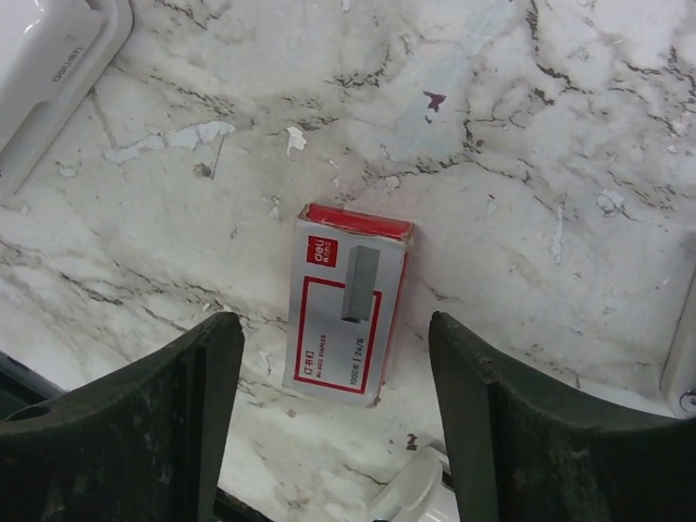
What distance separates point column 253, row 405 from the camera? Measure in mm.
around 210 millimeters

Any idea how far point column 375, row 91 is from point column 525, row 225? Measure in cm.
around 6.4 centimeters

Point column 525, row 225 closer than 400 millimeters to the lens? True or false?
true

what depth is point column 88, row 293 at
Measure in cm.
around 20.5 centimeters

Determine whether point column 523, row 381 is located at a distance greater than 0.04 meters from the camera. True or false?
true

